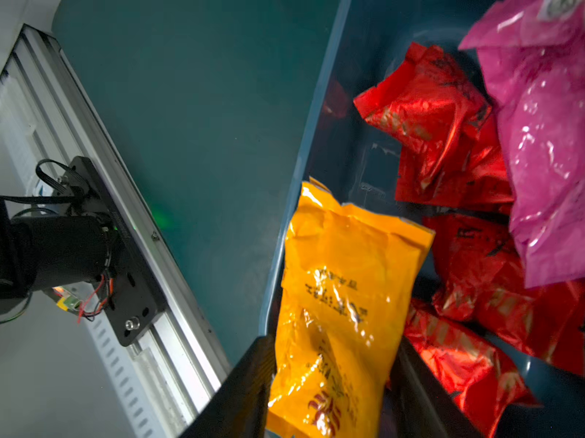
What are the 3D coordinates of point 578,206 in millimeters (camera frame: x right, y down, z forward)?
(108, -4, 82)

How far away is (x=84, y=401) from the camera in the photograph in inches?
12.47

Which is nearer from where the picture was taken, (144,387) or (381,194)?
(381,194)

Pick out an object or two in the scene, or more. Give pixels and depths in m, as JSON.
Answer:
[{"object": "orange-yellow sachet", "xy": [340, 288], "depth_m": 0.089}]

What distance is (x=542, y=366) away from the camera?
5.14 inches

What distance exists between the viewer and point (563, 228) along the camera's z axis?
85mm

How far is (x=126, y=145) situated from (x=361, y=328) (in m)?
0.32

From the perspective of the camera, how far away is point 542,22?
86 millimetres

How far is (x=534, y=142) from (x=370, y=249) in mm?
80

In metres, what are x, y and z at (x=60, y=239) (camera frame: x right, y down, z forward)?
(-0.193, 0.016, 0.227)

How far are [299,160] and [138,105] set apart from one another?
245 mm

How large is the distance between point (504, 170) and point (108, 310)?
35.2cm

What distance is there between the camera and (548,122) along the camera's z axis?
0.283 feet

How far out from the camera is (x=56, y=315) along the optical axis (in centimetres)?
34.3

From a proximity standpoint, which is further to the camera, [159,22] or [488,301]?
[159,22]

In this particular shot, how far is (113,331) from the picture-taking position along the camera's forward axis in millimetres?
296

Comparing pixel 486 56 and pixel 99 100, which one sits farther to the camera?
pixel 99 100

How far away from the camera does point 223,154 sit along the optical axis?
9.27 inches
